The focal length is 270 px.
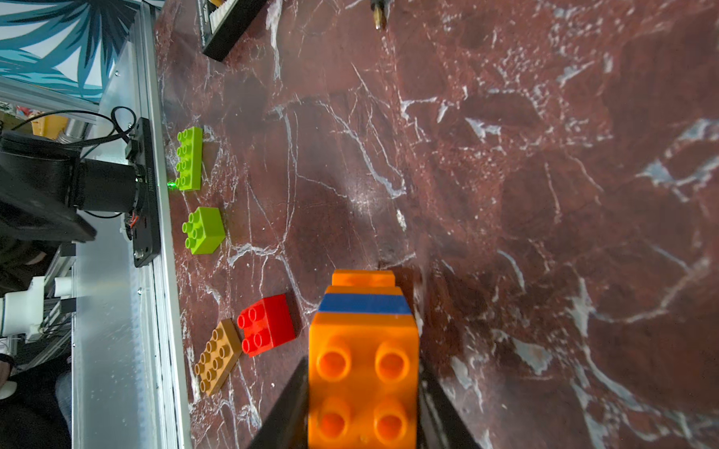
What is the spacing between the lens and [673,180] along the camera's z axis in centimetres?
8.9

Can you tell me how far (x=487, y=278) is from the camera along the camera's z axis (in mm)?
122

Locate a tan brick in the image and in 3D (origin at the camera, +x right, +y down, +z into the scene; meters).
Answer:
[217,356], at (-0.126, 0.109, 0.244)

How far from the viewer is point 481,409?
0.123m

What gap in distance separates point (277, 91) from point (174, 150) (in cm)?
20.8

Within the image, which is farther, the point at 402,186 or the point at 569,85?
the point at 402,186

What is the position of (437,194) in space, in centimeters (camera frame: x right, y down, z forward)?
(4.0, -1.4, 13.6)

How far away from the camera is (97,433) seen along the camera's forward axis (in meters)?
0.483

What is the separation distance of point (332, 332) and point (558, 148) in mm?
108

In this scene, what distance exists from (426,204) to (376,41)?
9.9 centimetres

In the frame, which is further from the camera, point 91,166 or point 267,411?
point 91,166

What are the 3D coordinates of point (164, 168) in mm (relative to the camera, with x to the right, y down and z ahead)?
(-264, -71, 363)

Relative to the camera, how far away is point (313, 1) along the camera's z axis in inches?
7.62

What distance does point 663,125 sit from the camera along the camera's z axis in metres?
0.090

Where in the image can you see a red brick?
[266, 324]

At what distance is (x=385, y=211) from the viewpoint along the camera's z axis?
15.4 cm

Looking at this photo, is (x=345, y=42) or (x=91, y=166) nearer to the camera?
(x=345, y=42)

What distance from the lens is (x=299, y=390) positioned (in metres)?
0.077

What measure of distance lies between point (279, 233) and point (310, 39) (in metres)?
0.137
